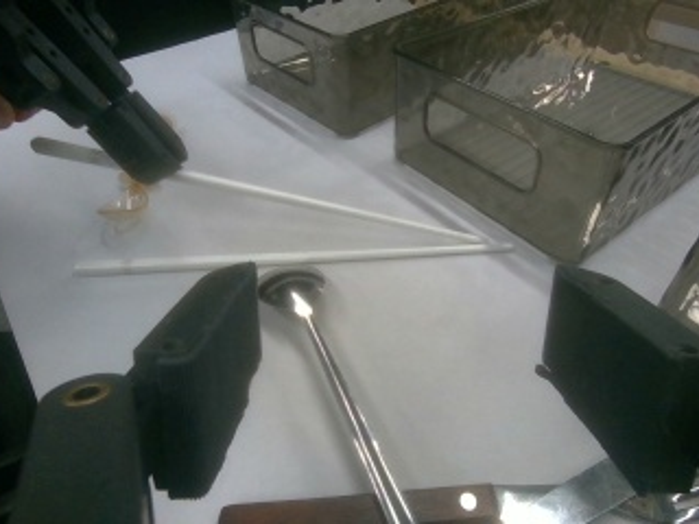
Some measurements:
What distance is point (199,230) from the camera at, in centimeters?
About 29.5 cm

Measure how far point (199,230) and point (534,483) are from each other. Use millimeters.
About 225 mm

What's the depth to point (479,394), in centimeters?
About 20.7 cm

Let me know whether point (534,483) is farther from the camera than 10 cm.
Yes

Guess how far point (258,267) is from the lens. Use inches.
About 10.6 in

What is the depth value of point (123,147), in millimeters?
About 233 mm

